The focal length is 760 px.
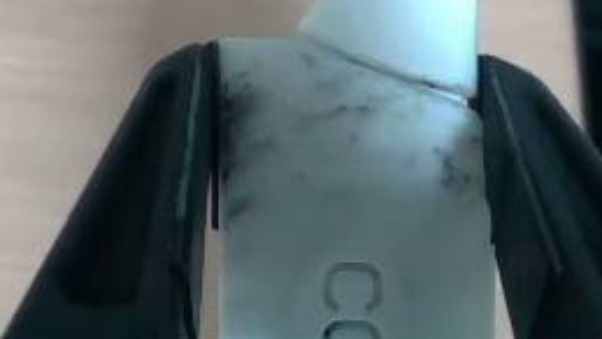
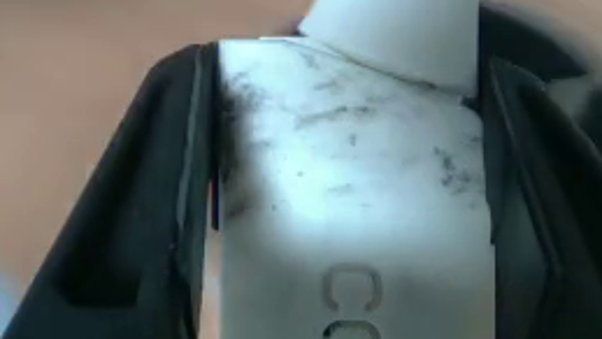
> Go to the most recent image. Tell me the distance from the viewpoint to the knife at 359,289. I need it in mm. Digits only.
121
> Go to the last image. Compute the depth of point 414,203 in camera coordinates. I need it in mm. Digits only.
122
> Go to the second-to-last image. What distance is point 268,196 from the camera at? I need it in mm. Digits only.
126
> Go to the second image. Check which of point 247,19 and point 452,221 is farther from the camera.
point 247,19
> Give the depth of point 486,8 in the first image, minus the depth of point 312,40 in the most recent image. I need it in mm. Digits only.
251
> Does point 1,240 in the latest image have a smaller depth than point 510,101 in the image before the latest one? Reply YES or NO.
NO
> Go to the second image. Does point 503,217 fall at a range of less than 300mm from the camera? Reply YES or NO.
YES
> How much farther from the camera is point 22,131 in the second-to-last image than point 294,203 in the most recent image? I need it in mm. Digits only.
210
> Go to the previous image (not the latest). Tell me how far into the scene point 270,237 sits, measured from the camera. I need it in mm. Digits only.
126
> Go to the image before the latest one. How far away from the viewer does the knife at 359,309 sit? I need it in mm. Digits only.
126
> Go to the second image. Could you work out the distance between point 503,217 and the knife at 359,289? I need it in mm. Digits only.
25
